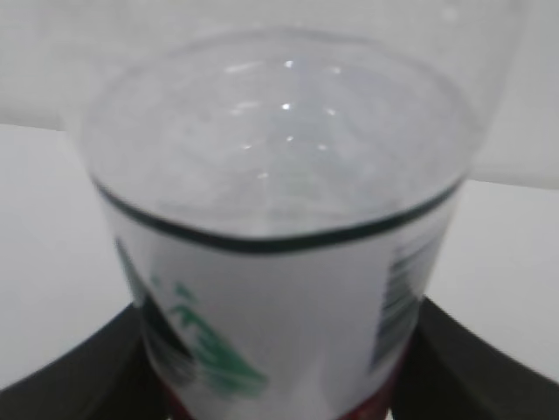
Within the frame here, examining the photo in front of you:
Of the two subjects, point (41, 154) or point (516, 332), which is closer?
point (516, 332)

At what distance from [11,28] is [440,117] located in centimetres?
33.9

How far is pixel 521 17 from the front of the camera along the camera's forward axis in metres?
0.277

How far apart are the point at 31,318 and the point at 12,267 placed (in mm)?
42

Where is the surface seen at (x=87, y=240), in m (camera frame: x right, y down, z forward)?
(-0.114, 0.027, 0.255)

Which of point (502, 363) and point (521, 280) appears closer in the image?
point (502, 363)

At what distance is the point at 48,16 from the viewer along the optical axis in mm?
327

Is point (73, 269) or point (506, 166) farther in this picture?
point (506, 166)

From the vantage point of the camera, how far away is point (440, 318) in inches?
3.45

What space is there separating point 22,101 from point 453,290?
0.374 metres

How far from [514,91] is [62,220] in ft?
1.033

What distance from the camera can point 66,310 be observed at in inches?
8.37

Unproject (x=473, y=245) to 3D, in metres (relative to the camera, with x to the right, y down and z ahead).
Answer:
(0.119, 0.032, 0.267)

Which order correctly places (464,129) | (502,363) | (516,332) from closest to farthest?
1. (502,363)
2. (516,332)
3. (464,129)

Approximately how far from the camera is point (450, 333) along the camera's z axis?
8.2cm

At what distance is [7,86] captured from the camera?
36.9cm

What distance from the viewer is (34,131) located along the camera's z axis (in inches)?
14.13

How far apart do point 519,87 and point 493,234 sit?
0.107 metres

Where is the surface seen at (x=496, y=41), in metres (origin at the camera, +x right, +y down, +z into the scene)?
(0.145, -0.103, 0.292)

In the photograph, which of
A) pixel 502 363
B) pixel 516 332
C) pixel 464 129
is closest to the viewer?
pixel 502 363

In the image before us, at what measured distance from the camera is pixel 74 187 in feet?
0.979

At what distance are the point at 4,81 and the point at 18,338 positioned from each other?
0.854 ft

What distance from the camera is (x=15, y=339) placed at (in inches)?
7.76
